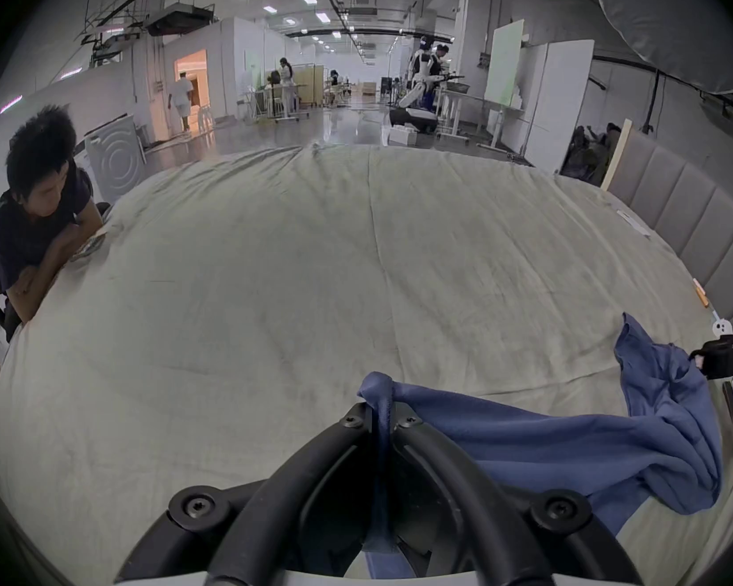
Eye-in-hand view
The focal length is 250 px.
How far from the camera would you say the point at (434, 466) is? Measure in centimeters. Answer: The camera is 6.2 centimeters from the point at (434, 466).
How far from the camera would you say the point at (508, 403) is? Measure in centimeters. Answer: The camera is 17.5 centimeters from the point at (508, 403).
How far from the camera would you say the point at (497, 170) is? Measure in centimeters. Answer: The camera is 61.1 centimeters from the point at (497, 170).
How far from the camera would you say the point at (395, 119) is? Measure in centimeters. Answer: The camera is 301.4 centimeters from the point at (395, 119).
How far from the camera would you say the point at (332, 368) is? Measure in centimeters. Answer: The camera is 20.0 centimeters from the point at (332, 368).
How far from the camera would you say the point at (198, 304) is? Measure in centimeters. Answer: The camera is 24.2 centimeters from the point at (198, 304).
